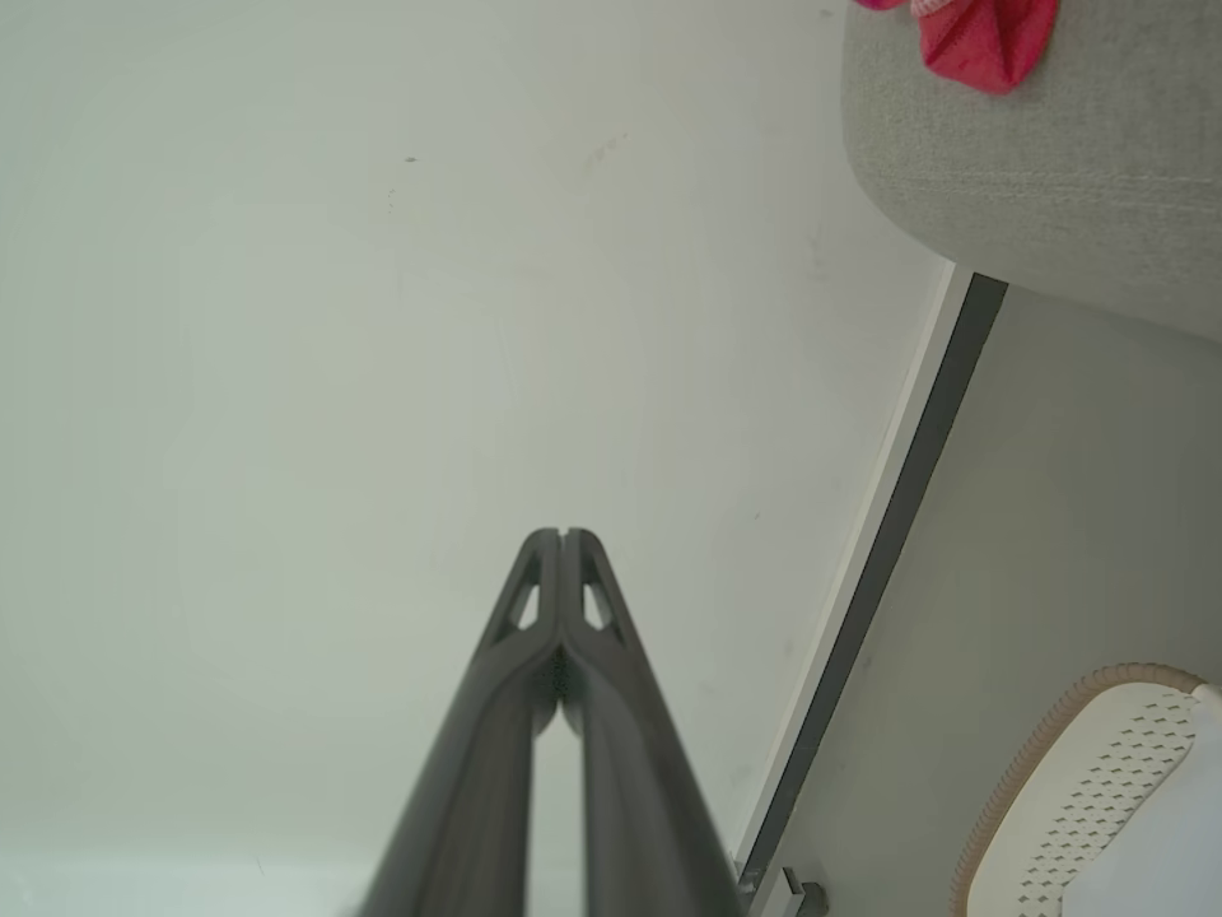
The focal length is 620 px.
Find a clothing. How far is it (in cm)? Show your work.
Position in the image: (978, 35)
Edges: (922, 47), (1044, 47)
Span in the image = 1044 - 922 = 122 px
Actual span ≈ 3.6 cm
Depth = focal length * actual span / span in the image = 620 * 3.6 / 122 = 18.3 cm
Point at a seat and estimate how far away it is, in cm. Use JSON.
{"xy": [1132, 153], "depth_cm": 17.1}
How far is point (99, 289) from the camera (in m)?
0.568
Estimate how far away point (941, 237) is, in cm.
29.5
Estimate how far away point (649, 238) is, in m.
0.580
